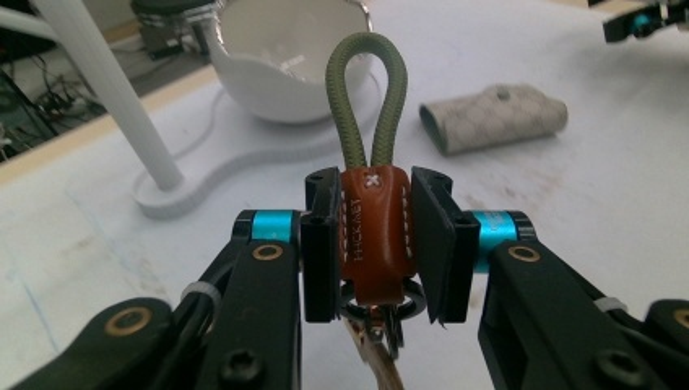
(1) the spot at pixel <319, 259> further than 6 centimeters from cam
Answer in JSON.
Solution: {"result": true}
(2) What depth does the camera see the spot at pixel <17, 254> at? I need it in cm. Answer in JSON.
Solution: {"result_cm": 25.9}
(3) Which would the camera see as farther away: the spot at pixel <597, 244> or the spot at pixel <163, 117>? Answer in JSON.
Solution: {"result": "spot at pixel <163, 117>"}
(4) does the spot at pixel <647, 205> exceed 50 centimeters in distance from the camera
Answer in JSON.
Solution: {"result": false}
